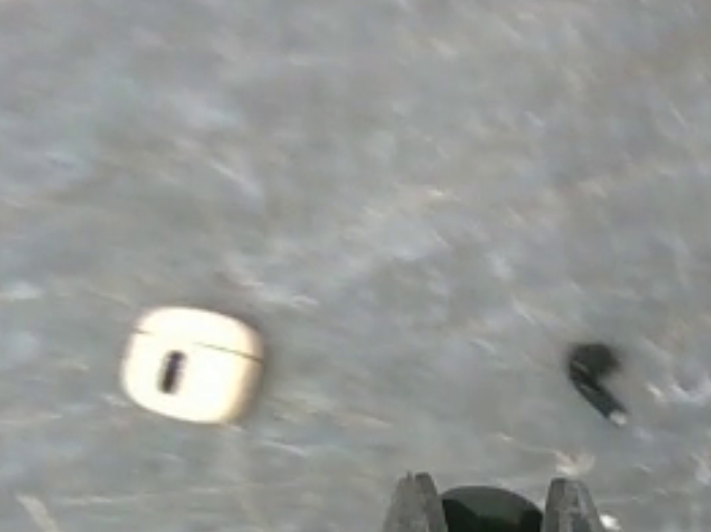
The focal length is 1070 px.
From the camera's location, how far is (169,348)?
0.441 m

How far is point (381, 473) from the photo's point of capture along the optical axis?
409 mm

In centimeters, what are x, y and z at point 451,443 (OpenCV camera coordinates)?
(3.7, 6.8, 40.1)

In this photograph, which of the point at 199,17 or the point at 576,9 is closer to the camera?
the point at 576,9

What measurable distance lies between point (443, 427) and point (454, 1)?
0.188 metres

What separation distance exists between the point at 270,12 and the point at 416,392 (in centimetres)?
20.1

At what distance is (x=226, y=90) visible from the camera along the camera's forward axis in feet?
1.658

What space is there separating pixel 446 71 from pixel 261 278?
11.8cm

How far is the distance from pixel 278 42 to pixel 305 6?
20 mm

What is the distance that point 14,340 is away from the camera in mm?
508

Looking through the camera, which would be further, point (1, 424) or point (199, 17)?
point (199, 17)

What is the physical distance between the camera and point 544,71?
1.440ft

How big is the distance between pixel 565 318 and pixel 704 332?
0.174 ft

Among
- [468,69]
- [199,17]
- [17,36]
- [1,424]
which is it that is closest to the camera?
[468,69]

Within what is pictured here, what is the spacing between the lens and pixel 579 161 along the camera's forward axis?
1.373 ft

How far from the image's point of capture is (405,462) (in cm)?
40.6

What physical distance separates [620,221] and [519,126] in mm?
62

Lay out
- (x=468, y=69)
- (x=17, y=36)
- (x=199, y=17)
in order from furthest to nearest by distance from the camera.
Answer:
(x=17, y=36) > (x=199, y=17) > (x=468, y=69)

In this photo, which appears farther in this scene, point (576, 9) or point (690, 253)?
point (576, 9)

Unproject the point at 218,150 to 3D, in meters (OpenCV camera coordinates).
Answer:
(-0.059, -0.051, 0.496)

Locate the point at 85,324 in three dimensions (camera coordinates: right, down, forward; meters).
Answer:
(-0.118, 0.027, 0.494)

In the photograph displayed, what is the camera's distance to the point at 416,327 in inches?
16.70

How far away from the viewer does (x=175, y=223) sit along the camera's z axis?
0.492m
